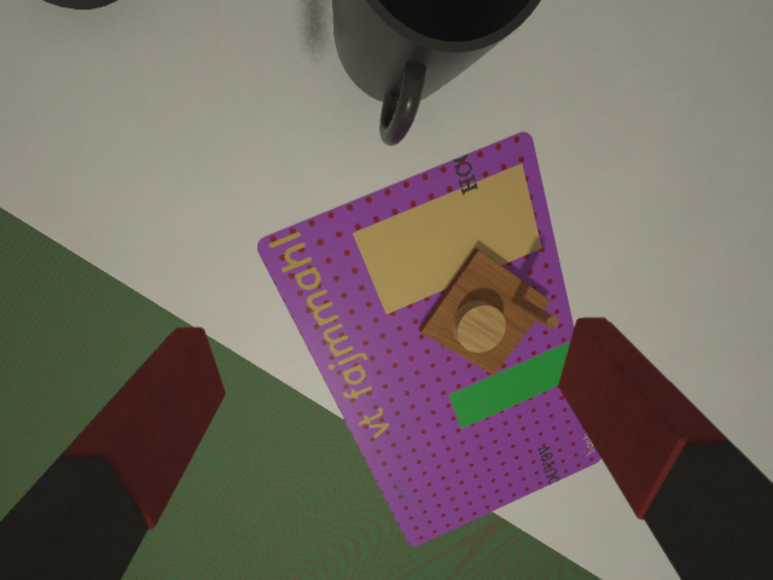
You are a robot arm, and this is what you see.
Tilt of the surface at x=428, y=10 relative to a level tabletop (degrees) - 0 deg
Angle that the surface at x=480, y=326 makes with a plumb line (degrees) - 90 deg
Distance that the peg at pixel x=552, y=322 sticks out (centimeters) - 4.9 cm
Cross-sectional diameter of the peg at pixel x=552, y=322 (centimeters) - 1.0 cm
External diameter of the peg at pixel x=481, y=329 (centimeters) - 4.1 cm
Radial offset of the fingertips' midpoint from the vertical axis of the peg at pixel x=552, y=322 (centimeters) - 14.3 cm
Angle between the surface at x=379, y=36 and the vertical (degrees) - 0 deg
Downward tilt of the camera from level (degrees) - 71 deg
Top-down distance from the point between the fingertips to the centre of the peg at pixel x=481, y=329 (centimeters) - 11.8 cm
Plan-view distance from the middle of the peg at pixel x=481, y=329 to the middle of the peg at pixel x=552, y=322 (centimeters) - 4.0 cm
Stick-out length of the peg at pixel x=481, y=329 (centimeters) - 1.3 cm
